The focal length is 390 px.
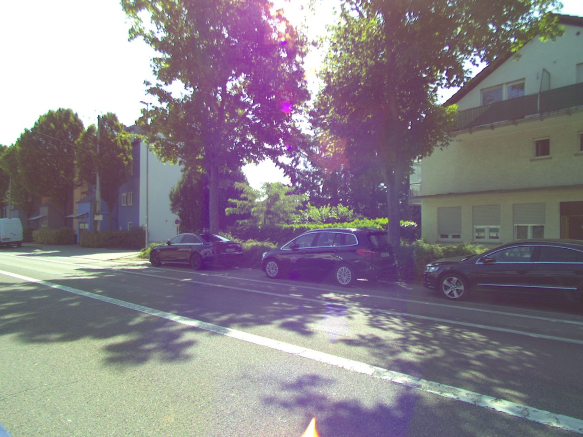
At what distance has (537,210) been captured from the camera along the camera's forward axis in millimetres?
16767

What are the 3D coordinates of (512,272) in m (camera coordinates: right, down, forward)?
(4.55, 1.08, 8.06)

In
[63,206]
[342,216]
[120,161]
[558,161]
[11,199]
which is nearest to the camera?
[558,161]

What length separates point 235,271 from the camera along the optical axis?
1504 cm

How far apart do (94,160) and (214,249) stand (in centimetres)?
2153

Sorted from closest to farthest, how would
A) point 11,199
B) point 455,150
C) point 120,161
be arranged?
1. point 455,150
2. point 120,161
3. point 11,199

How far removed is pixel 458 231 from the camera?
761 inches

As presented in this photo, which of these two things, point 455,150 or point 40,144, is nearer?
point 455,150

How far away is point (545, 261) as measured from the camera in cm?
771

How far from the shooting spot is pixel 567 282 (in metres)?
7.51

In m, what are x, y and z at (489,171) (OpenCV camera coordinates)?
(9.24, -2.14, 18.21)

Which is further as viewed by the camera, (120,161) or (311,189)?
(311,189)

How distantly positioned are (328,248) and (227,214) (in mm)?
12481

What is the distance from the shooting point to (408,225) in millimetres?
19523

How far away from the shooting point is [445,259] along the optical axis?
31.8 ft

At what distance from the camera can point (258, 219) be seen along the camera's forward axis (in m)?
24.0

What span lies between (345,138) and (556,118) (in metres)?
9.17

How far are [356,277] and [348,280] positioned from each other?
24 cm

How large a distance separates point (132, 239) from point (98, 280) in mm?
23431

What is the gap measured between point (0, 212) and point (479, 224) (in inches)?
2376

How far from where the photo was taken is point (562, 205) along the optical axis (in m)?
16.0

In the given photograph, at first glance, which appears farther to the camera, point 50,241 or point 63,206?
point 63,206

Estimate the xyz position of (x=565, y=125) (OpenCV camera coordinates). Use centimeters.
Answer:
(1121, -371, 1605)
